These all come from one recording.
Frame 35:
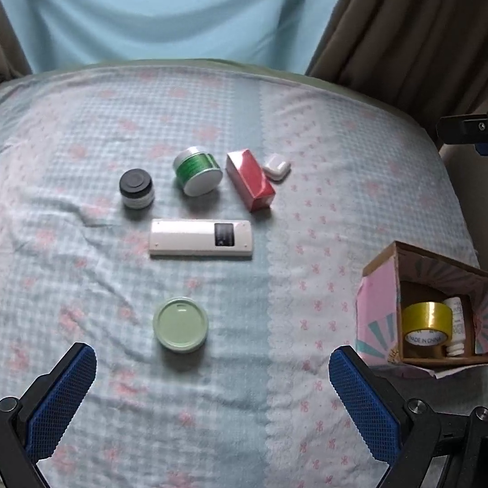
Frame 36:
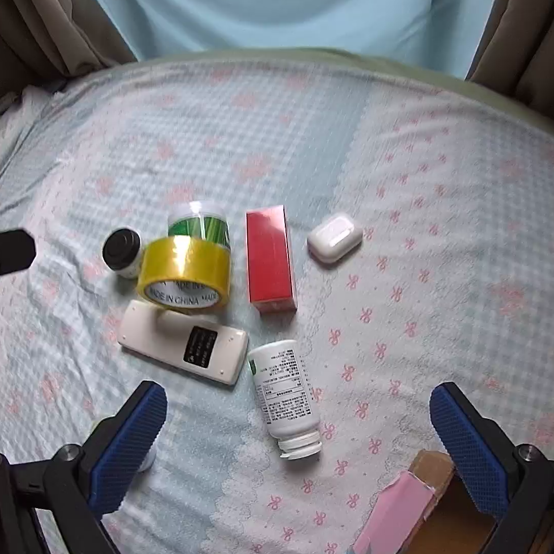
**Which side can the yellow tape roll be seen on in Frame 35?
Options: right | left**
right

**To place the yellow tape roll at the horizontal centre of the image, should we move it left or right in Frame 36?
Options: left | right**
right

